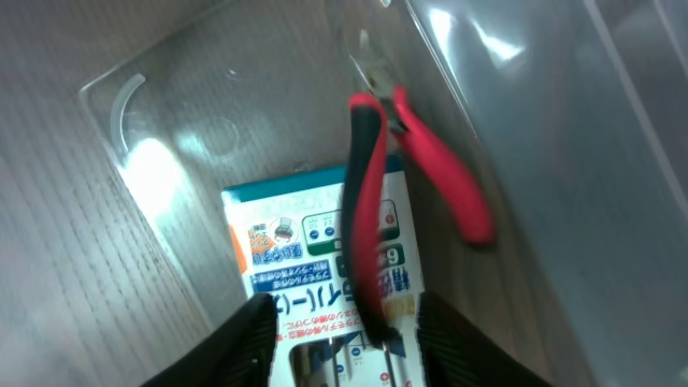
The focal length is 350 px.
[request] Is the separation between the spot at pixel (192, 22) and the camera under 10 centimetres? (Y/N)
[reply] N
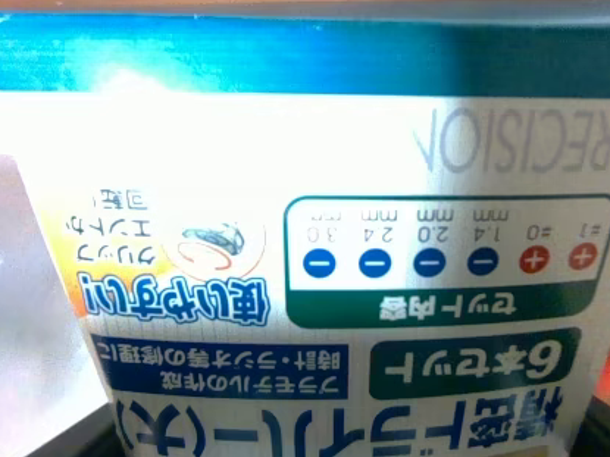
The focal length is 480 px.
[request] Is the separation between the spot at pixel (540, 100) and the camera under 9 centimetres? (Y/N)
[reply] Y
